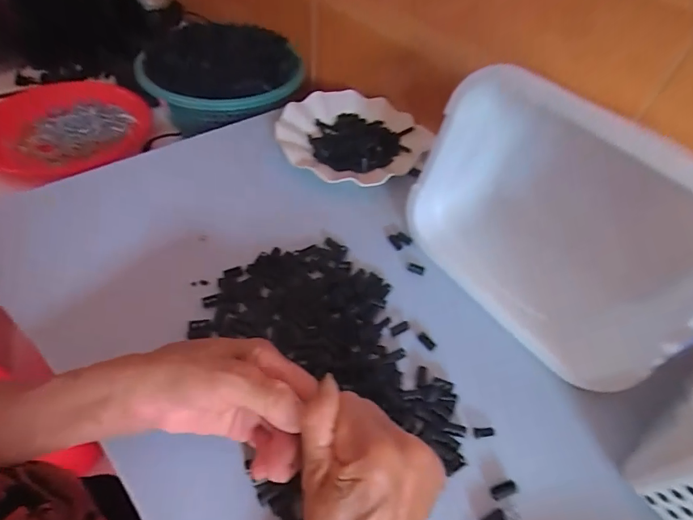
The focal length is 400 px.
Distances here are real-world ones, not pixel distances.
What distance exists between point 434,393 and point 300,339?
0.121 meters

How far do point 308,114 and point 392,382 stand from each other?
0.393 m

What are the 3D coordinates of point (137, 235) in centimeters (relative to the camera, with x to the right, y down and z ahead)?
(-30.2, -3.5, 58.1)

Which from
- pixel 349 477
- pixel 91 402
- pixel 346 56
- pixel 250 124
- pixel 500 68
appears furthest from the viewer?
pixel 346 56

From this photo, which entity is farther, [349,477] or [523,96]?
[523,96]

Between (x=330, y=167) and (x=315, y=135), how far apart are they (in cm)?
6.8

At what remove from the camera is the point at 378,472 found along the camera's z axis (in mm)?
202

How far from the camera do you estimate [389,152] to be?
51.0 cm

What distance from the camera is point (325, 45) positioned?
66.8 cm

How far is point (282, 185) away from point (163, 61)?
0.315 meters

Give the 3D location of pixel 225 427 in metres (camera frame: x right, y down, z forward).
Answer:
(-0.081, 0.112, 0.268)

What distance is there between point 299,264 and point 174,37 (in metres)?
0.533

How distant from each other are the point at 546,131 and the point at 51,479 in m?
0.536

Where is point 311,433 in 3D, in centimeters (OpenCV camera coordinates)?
(-1.9, 9.7, 22.4)

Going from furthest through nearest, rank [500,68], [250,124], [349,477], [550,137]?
1. [250,124]
2. [550,137]
3. [500,68]
4. [349,477]

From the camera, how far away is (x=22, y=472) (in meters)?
0.358

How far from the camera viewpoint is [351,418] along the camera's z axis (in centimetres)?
22.1

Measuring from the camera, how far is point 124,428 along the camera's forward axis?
0.864ft

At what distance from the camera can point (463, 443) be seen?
0.307 metres

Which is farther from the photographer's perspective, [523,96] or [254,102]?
[254,102]

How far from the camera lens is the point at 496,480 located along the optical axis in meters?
0.293

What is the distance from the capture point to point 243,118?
55.7 cm
